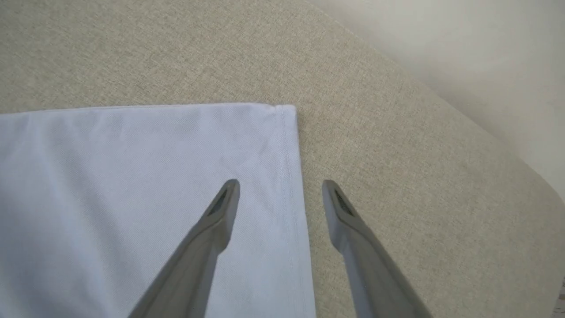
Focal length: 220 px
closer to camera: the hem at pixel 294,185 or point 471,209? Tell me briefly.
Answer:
Should be the hem at pixel 294,185.
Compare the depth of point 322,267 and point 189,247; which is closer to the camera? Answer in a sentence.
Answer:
That's point 189,247.
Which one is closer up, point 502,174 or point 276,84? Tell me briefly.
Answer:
Point 276,84.
